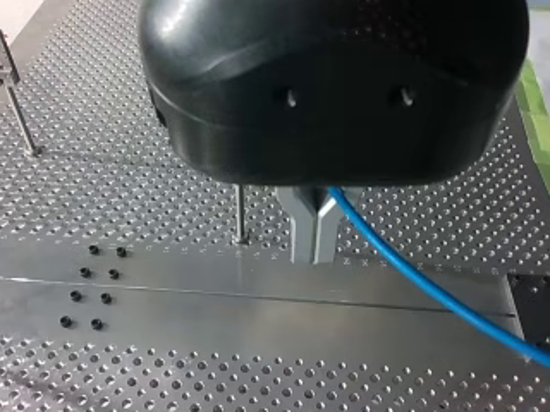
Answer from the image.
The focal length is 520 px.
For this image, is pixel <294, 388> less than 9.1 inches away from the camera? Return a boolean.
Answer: False
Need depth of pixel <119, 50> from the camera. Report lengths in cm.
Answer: Approximately 85.3 centimeters.
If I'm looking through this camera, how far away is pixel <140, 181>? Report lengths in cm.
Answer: 64.8 centimeters or so.
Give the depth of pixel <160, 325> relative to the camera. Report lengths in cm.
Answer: About 51.1 centimeters from the camera.
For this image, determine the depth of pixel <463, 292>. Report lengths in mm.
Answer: 549 millimeters, roughly.
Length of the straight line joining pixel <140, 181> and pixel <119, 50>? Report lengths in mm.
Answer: I get 313 millimeters.
